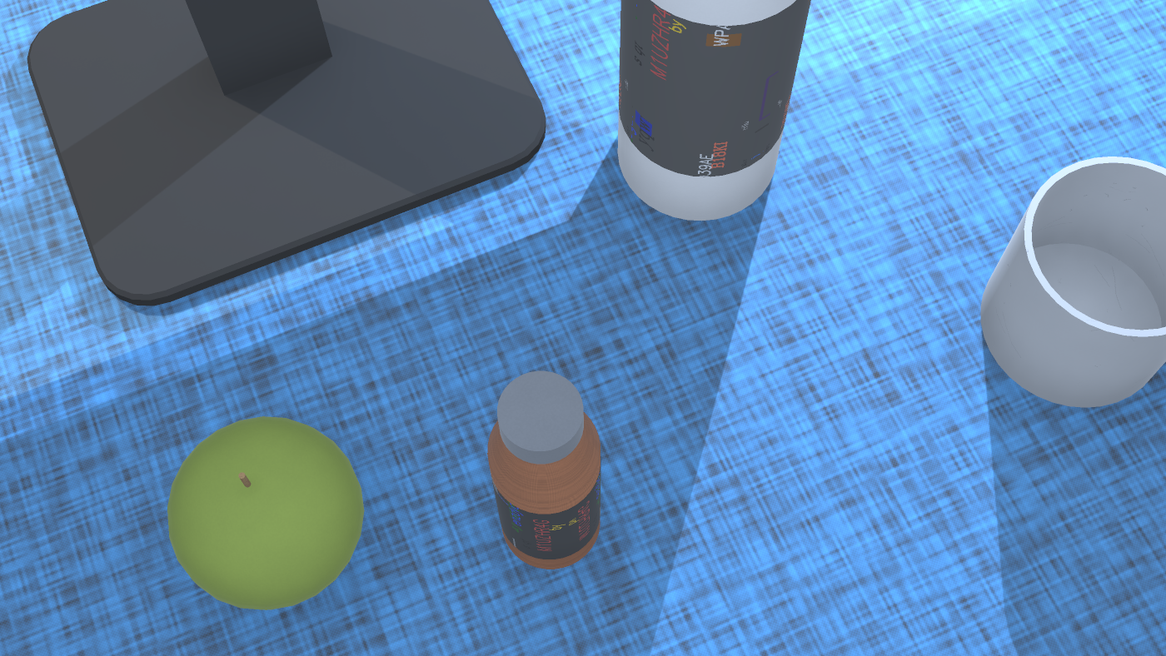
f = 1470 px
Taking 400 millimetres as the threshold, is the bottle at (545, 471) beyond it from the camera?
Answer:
Yes.
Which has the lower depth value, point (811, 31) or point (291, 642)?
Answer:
Point (291, 642).
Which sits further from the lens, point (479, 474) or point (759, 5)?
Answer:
Point (479, 474).
